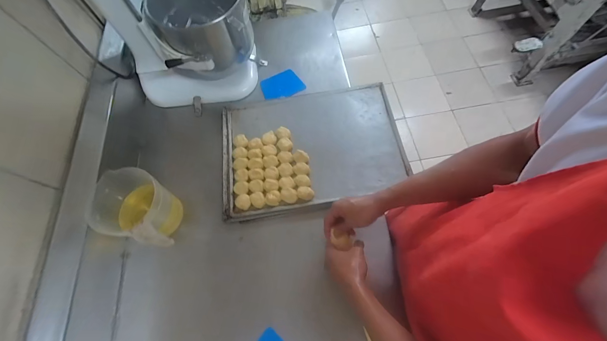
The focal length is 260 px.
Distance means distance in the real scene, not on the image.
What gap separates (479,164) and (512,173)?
0.04m

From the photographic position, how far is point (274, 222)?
0.65 meters

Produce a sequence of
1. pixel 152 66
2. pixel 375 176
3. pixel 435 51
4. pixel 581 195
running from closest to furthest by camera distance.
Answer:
pixel 581 195
pixel 375 176
pixel 152 66
pixel 435 51

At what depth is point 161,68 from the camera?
2.437 feet

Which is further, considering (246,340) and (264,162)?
(264,162)

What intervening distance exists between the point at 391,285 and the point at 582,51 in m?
1.89

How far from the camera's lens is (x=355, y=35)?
1.99 m

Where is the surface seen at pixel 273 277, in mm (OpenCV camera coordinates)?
(-68, 245, 593)

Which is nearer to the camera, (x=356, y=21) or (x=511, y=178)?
(x=511, y=178)

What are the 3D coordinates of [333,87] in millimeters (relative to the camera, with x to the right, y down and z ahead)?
(90, -247, 773)

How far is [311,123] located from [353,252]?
380mm

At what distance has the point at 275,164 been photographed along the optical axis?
0.67 m

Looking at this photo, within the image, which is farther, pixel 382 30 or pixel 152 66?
pixel 382 30

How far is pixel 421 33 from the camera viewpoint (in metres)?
1.92

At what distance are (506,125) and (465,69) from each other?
0.46 meters

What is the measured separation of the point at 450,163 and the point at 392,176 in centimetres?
20.8

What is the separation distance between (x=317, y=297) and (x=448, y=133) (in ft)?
4.55

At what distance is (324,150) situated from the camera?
0.69 meters

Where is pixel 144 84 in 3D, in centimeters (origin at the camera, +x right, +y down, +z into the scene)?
(-47.3, -25.8, 77.3)

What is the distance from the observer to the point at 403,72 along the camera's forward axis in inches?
70.68

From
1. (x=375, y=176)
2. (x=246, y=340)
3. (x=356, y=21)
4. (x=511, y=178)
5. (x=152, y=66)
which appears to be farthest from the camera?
(x=356, y=21)

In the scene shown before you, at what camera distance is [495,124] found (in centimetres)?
157.7

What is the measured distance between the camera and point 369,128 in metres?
0.70
